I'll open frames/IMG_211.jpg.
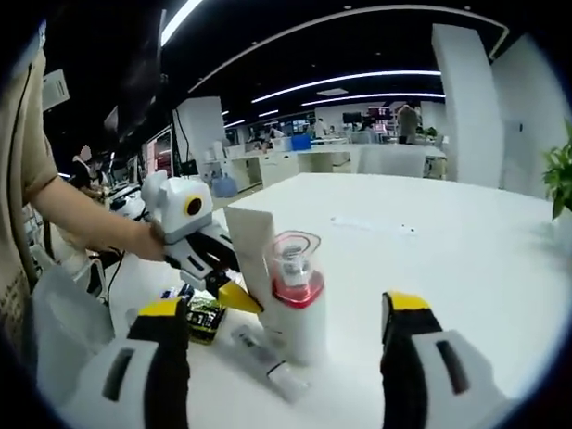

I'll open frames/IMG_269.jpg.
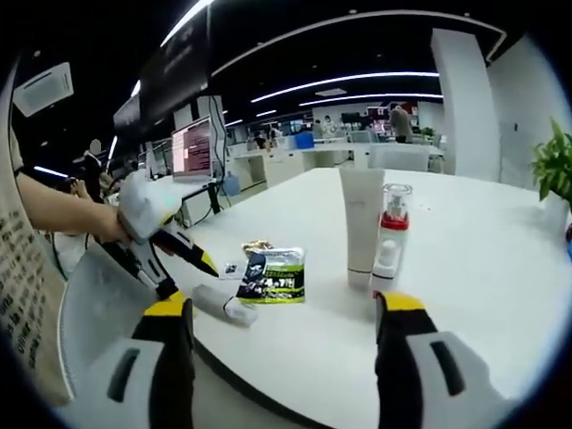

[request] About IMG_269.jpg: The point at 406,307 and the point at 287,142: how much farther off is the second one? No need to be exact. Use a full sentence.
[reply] Compared with the point at 406,307, the point at 287,142 is farther from the lens by 2891 mm.
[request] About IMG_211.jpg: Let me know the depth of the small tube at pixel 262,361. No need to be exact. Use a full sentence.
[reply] The range from the camera to the small tube at pixel 262,361 is 168 mm.
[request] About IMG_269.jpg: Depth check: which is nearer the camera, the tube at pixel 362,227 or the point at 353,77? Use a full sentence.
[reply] Checking the tube at pixel 362,227 against the point at 353,77, the one with less depth is the tube at pixel 362,227.
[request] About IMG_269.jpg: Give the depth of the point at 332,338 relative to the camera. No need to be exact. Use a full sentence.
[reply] Measured from the camera, the point at 332,338 is 209 mm away.
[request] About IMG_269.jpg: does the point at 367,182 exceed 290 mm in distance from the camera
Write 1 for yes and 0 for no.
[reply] 0
